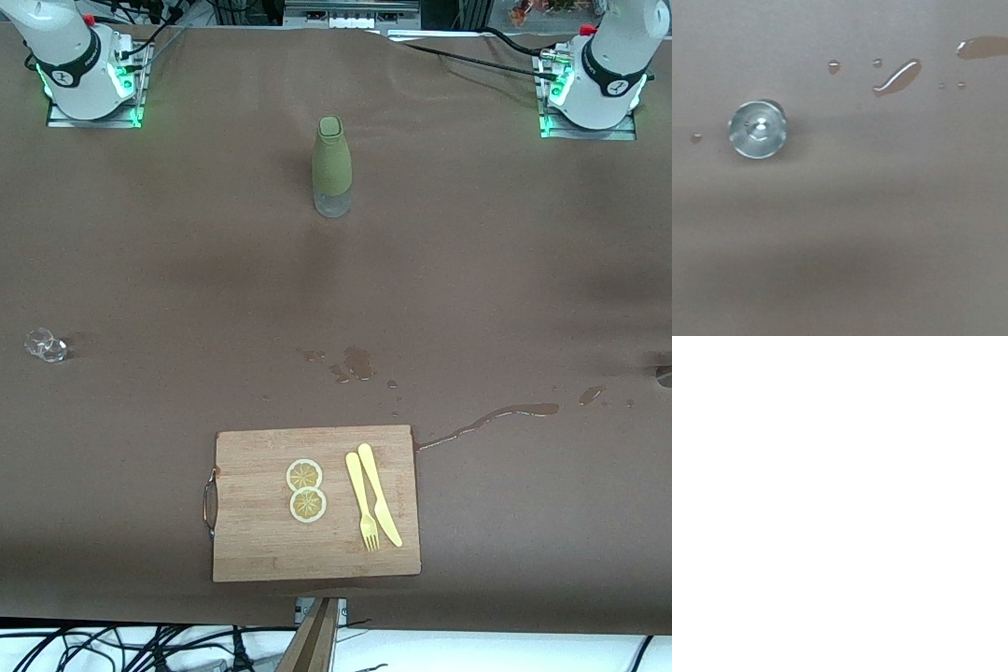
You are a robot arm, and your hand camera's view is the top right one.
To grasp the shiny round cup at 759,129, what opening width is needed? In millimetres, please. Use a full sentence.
The breadth of the shiny round cup at 759,129 is about 62 millimetres.

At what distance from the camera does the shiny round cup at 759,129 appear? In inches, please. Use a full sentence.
From the viewpoint of this photo, the shiny round cup at 759,129 is 21.5 inches away.

